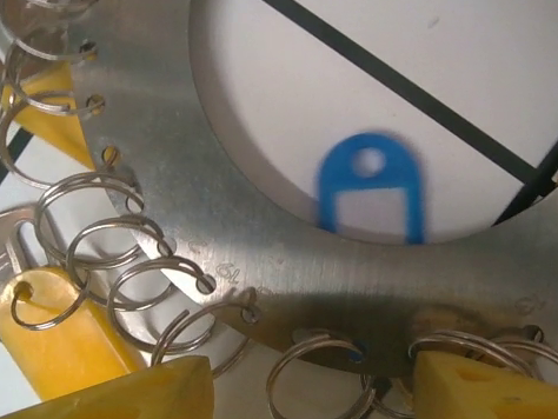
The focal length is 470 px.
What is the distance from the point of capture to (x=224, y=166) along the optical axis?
101mm

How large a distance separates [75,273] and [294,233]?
5.1 cm

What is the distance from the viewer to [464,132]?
0.316 ft

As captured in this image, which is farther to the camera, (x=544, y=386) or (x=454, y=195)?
(x=454, y=195)

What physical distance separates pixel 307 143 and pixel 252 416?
0.061 metres

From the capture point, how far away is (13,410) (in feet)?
0.372

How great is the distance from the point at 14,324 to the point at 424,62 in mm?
108

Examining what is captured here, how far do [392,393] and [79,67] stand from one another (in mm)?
99

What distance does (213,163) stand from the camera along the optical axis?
10.1 cm

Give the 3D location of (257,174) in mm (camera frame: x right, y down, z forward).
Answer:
(-5, -8, 103)

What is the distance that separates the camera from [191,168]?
0.333 feet

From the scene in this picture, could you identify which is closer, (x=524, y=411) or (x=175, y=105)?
(x=524, y=411)

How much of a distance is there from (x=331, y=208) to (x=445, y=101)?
33 millimetres

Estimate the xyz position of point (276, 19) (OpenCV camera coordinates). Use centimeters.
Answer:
(-0.1, -4.2, 10.3)

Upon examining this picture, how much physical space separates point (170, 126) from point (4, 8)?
0.171ft

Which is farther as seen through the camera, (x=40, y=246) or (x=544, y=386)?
(x=40, y=246)

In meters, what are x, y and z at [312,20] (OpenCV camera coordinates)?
(0.007, -0.041, 0.101)

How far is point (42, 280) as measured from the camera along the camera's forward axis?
107mm

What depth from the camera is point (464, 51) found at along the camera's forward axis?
0.096 metres

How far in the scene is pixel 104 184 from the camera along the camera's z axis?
0.345 ft

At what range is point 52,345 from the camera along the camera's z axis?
10.6 cm
